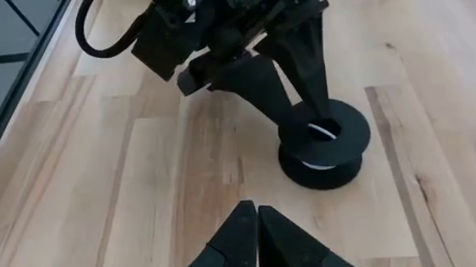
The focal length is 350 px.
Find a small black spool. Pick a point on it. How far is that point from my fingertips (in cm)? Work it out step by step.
Where the fingertips would meet: pixel (258, 218), depth ≈ 10.9 cm
Small black spool: pixel (322, 149), depth ≈ 25.2 cm
Ahead = object depth − fingertip depth = 25.2 − 10.9 = 14.3 cm
Right of the fingertips ≈ 6.0 cm
Down from the fingertips ≈ -2.5 cm
Distance = √(ahead² + right² + down²) = √(14.3² + 6.0² + (-2.5)²) = 15.7 cm
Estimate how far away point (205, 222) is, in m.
0.266
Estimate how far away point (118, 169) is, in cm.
30.7
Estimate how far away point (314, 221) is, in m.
0.256
